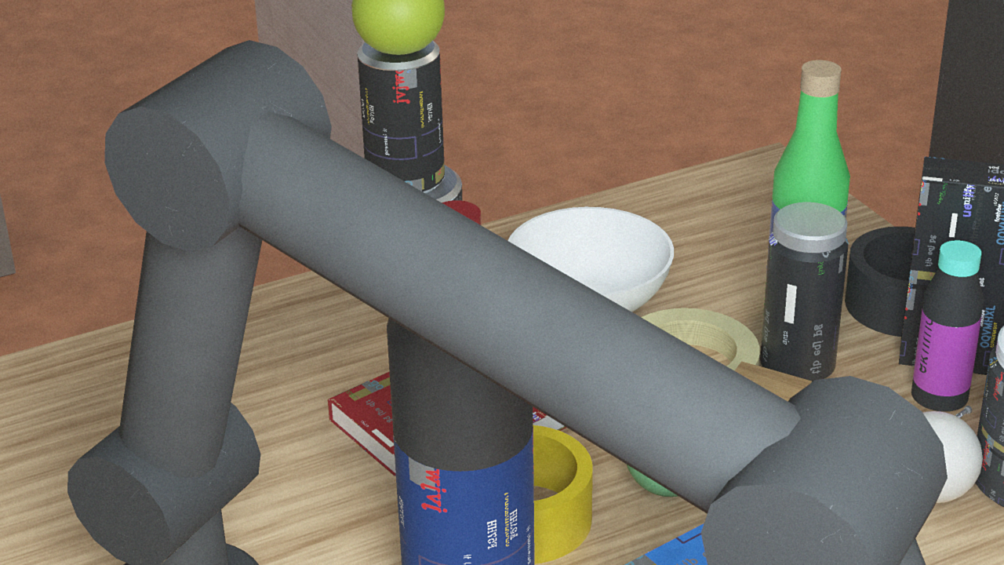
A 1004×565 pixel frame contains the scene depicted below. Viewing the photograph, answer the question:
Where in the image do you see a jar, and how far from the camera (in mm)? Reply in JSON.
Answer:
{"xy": [804, 290], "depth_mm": 1345}

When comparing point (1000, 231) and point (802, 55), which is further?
point (802, 55)

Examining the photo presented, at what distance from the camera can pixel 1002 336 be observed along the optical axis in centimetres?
123.3

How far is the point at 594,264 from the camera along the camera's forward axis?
153.7cm

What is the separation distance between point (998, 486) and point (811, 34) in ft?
8.97

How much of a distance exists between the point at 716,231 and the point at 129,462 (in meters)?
0.70

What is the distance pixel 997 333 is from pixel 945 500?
18.7 cm

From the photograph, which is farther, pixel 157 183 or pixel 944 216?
pixel 944 216

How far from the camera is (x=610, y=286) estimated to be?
1.52 m

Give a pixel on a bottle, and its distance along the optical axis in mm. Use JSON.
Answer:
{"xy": [949, 329], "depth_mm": 1327}

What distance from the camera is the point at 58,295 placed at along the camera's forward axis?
3052mm

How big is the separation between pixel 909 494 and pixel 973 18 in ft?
3.52

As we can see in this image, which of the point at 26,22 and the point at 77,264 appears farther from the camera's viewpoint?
the point at 26,22

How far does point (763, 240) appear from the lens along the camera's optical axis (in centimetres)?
158.5

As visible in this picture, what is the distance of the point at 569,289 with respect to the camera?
838 millimetres

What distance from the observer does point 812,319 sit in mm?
1359

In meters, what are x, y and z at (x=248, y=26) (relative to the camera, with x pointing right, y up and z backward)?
(-0.572, 0.577, -3.974)

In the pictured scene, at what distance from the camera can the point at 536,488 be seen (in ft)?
4.26

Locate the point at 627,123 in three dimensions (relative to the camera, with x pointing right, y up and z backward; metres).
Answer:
(0.252, 0.320, -3.549)
